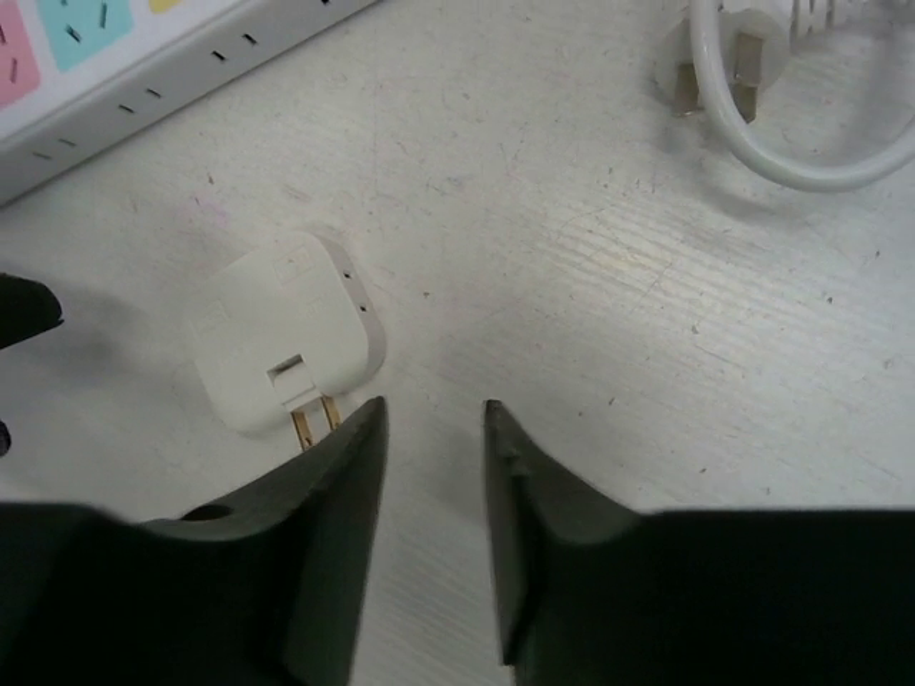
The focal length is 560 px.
### To be horizontally centred in the wrist-camera photo, does the power strip at pixel x=93, y=70 need to move right or left?
right

### From the plug at pixel x=754, y=25, is the gripper toward the left or right edge of the image?
left

### Does 100 mm of forward motion undershoot the plug at pixel x=754, y=25, in terms of where the gripper's fingertips end up? Answer yes or no.
no

